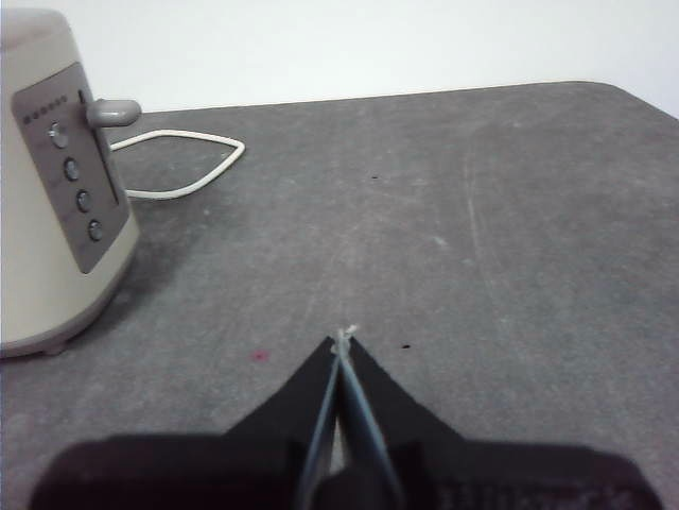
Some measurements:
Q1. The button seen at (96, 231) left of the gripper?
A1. Yes

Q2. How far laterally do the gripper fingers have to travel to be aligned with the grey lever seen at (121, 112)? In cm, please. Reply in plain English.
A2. About 14.0 cm to the left.

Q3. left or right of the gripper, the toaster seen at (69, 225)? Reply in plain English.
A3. The answer is left.

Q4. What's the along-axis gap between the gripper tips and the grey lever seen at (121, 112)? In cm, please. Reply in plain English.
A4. 19.6 cm forward.

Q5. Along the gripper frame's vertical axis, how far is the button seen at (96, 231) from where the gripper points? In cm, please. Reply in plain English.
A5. You'd move 2.5 cm down.

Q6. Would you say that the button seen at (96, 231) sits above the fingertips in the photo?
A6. Yes.

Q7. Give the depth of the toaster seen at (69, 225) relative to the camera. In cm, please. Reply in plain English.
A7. Looks like 28.2 cm.

